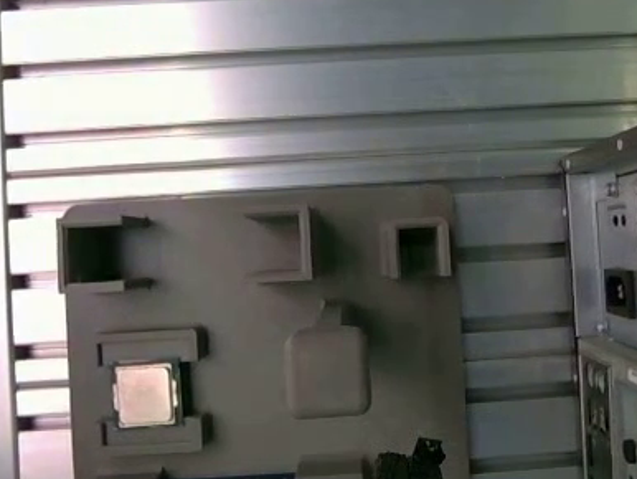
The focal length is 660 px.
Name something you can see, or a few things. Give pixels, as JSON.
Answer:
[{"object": "grey tray", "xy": [339, 299]}]

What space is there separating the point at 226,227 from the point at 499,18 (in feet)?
0.645

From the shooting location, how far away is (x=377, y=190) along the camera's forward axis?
1.202ft

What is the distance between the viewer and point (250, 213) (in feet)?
1.101

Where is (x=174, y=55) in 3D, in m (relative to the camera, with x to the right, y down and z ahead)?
(-0.083, -0.106, 0.381)

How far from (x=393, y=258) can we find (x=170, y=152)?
0.478 feet

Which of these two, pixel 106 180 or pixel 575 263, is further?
pixel 106 180

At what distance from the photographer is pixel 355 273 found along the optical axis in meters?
0.366

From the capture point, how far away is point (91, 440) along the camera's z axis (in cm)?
37.2

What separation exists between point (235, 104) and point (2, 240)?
0.502 ft

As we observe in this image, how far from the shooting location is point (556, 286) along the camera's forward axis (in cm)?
36.6

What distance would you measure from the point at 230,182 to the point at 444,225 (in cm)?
12.7

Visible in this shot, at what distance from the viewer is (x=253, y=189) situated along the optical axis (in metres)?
0.377

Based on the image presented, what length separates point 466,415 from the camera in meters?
0.364

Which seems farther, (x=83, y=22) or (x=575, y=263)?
(x=83, y=22)

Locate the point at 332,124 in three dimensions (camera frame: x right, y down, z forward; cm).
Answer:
(0.8, -6.6, 37.5)

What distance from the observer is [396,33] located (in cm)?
37.2
